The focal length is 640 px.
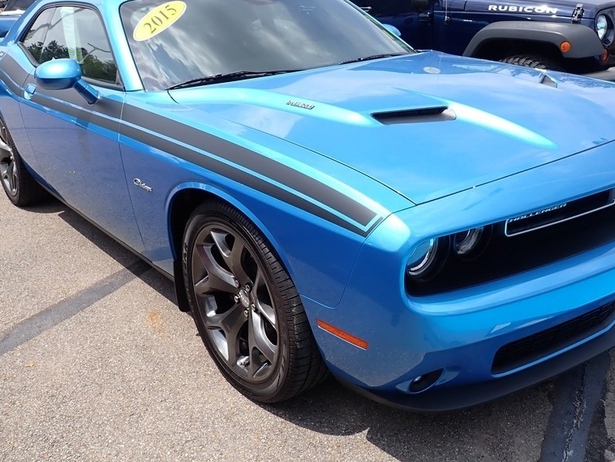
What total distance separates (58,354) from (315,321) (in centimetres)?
149

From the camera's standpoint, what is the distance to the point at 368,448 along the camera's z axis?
2.25m

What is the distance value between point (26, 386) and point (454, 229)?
1.96 metres

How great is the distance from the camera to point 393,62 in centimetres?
313

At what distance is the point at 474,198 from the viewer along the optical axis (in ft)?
5.85

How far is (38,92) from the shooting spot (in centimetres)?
371

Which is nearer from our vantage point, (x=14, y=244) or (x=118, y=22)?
(x=118, y=22)

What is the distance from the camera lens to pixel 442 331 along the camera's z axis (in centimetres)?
176

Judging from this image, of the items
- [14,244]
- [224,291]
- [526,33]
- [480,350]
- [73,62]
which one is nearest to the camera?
[480,350]

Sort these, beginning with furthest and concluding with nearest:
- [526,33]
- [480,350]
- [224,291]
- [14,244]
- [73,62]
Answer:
[526,33] → [14,244] → [73,62] → [224,291] → [480,350]

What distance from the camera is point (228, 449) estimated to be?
2287mm

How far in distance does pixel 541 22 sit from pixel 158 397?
432cm

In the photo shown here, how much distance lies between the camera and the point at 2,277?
3.74 metres

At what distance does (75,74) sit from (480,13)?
12.7 ft

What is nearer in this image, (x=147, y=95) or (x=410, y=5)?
(x=147, y=95)

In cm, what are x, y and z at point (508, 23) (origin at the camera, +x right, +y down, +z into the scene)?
(167, -172, 523)

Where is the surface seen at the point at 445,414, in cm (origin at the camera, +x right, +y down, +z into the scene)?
(51, 67, 238)

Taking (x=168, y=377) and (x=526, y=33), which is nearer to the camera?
(x=168, y=377)

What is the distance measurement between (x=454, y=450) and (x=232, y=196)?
3.78 feet

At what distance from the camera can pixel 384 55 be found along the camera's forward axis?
3314mm

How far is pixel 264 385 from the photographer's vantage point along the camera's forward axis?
7.81 feet

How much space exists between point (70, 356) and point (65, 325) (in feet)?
1.01

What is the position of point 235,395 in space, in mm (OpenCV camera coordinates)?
(-284, 647, 2578)
